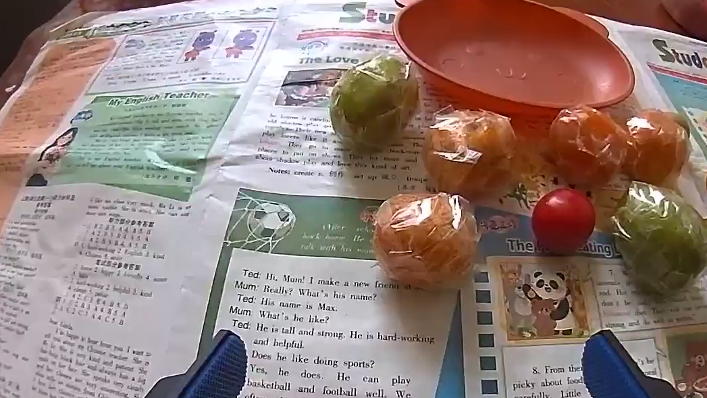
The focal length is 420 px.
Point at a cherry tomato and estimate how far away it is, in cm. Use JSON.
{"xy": [564, 217], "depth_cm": 17.0}
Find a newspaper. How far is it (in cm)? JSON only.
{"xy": [163, 186], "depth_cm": 18.7}
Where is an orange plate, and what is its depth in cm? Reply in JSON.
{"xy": [500, 52], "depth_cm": 26.8}
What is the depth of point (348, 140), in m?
0.213
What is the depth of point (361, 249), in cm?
17.7
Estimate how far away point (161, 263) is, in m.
0.165
